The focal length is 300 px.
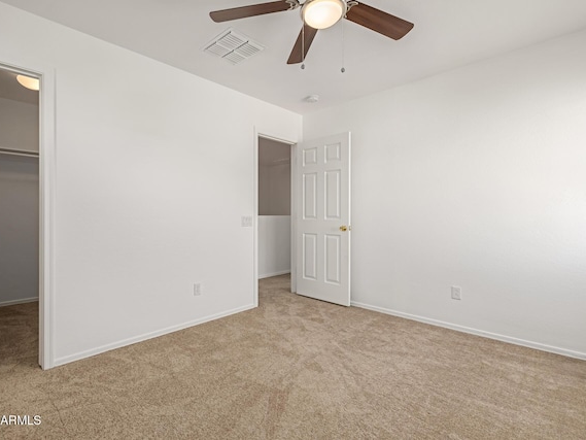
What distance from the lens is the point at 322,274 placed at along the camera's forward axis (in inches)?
154

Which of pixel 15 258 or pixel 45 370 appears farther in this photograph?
pixel 15 258

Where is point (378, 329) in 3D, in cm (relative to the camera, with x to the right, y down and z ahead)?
(85, 108, 297)

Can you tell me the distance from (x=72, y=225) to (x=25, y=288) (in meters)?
2.57

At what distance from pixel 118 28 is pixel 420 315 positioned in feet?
12.4

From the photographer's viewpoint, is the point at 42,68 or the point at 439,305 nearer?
the point at 42,68

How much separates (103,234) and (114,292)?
500 mm

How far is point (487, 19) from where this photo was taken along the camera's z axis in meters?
2.18

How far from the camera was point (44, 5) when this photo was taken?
210 cm

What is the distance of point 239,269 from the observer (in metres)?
3.54

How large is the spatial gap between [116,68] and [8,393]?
2477 mm

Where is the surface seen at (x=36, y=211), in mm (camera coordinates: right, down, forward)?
(-3454, -111, 4139)

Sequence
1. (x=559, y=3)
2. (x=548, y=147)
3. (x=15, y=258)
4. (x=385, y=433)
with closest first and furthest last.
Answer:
1. (x=385, y=433)
2. (x=559, y=3)
3. (x=548, y=147)
4. (x=15, y=258)

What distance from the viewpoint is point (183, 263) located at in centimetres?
304

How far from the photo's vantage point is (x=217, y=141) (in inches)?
131

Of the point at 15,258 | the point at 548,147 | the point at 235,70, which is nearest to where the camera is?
the point at 548,147

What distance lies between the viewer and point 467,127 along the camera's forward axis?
2.89 meters

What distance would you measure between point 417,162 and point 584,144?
130 cm

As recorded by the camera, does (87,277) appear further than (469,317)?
No

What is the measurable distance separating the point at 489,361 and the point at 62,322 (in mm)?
3280

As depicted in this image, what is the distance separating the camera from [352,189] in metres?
3.78

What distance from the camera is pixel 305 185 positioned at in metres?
4.12

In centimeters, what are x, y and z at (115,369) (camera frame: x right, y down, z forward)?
(-128, 108, 222)
